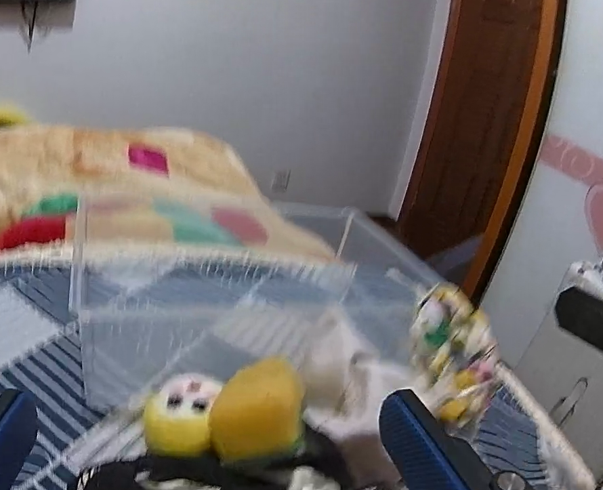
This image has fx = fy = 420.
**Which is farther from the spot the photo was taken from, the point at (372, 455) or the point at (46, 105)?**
The farther one is the point at (46, 105).

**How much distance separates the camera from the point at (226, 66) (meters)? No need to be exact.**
I'd say 1.6 metres.

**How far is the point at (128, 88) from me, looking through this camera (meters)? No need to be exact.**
1.4 metres, roughly.

